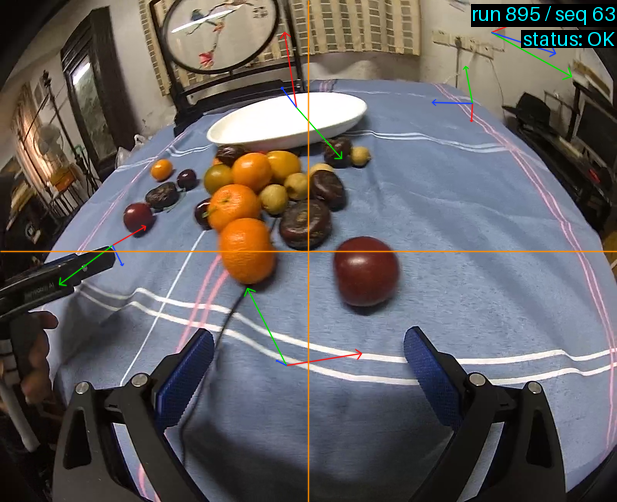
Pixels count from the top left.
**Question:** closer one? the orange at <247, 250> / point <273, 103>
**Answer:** The orange at <247, 250>

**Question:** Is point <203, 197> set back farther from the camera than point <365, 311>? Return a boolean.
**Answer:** True

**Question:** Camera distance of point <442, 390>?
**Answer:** 68 millimetres

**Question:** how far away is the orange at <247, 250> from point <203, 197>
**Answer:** 160 millimetres

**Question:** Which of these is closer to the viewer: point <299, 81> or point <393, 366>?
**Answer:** Point <393, 366>

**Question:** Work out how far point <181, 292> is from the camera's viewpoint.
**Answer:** 165 millimetres

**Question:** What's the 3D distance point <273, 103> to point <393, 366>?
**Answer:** 486 millimetres

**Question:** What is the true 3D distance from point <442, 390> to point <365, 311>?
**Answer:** 75 millimetres

